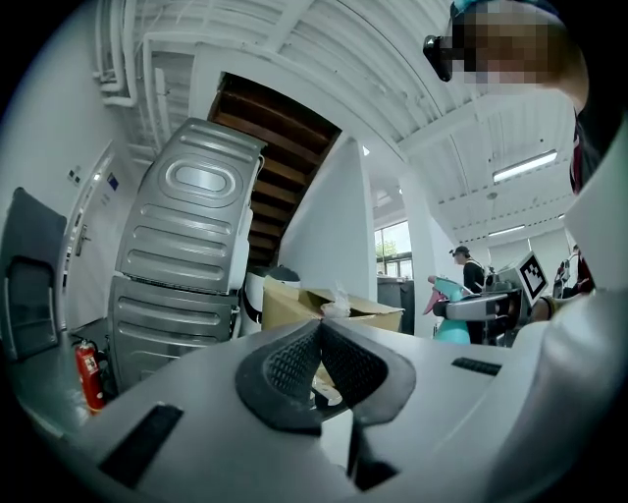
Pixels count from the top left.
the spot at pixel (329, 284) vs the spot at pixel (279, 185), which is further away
spot at pixel (279, 185)
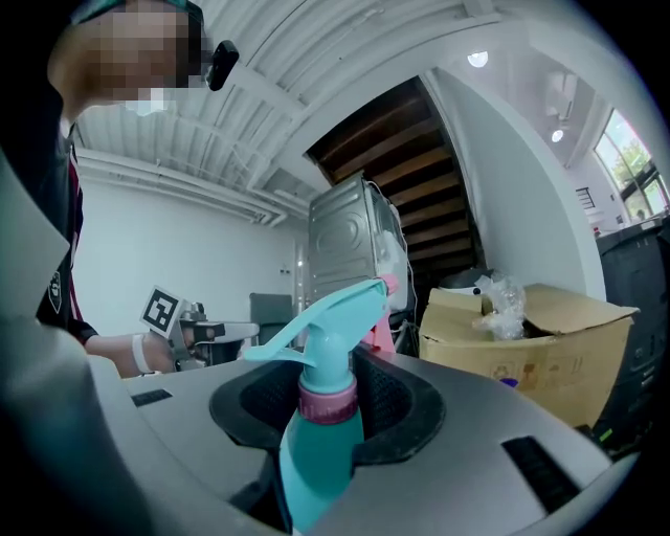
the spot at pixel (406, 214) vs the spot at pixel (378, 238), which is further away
spot at pixel (406, 214)
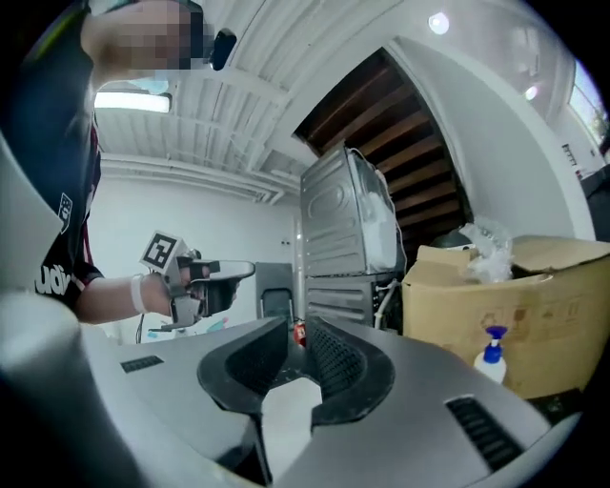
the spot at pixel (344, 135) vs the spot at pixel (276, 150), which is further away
spot at pixel (276, 150)
